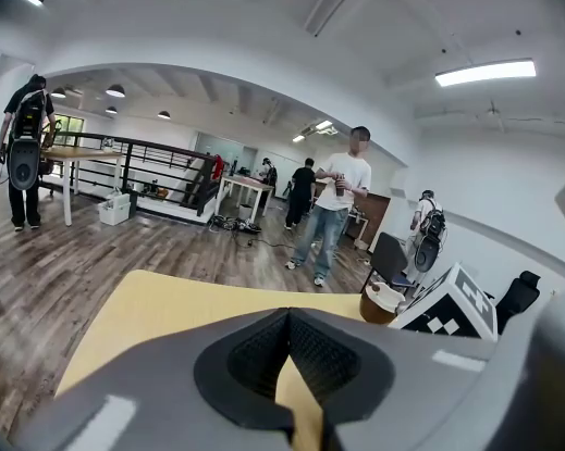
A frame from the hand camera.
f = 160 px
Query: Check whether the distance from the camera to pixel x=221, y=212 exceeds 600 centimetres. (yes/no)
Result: No.
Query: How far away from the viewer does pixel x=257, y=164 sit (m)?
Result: 5.342 metres.
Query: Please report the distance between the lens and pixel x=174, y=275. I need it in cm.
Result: 121.4 centimetres.
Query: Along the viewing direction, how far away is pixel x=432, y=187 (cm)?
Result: 251.1 centimetres.
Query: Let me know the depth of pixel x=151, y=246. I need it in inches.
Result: 57.2 inches.
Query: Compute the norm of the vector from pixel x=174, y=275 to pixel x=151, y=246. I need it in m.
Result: 0.549 metres.
